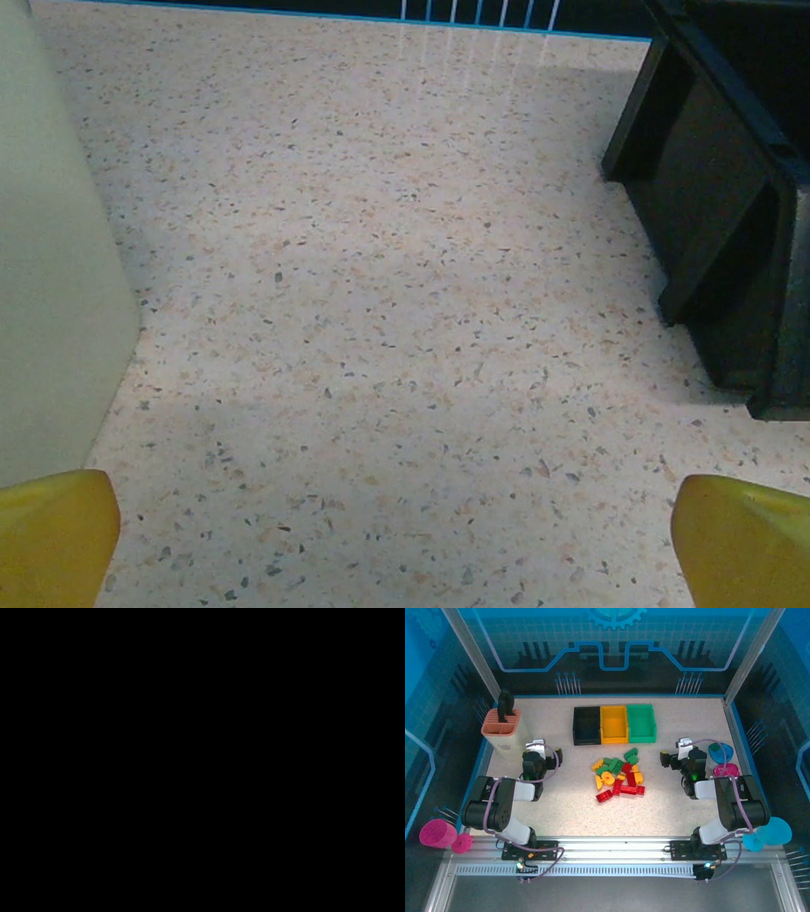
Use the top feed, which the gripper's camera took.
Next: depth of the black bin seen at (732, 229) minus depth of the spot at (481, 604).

roughly 3.1 cm

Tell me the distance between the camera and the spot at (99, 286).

roughly 16.4 cm

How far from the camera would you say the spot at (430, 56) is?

roughly 35.7 cm

